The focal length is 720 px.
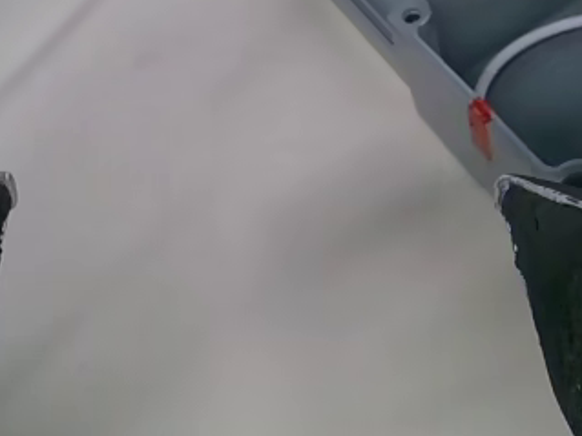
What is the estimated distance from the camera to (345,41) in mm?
230

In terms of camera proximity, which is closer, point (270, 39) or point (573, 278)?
point (573, 278)

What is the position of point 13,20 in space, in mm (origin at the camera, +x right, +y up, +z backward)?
(-119, 85, -290)

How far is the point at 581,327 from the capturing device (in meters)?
0.086

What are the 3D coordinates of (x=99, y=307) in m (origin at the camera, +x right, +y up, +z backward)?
(-0.059, -0.027, -0.215)

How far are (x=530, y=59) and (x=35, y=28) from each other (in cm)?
19.3

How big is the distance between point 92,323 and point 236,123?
7.7 centimetres

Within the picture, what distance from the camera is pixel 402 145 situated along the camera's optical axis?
0.208 m

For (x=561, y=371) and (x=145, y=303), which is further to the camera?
(x=145, y=303)

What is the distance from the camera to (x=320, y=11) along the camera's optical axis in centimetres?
23.8

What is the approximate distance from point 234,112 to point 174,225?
0.139 ft

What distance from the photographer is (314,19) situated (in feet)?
0.779

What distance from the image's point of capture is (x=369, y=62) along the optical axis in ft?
0.732

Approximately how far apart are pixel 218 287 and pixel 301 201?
1.36 inches

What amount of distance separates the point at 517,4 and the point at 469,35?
0.053 ft

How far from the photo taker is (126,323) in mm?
209

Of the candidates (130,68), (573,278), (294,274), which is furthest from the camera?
(130,68)

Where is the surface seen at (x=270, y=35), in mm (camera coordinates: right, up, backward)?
(-7, 62, -240)

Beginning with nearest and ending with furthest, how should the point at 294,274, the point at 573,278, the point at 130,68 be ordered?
the point at 573,278 < the point at 294,274 < the point at 130,68

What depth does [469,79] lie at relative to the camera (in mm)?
207

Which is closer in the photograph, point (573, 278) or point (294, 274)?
point (573, 278)

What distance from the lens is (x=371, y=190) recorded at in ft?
0.671

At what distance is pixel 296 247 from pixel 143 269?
0.159 ft
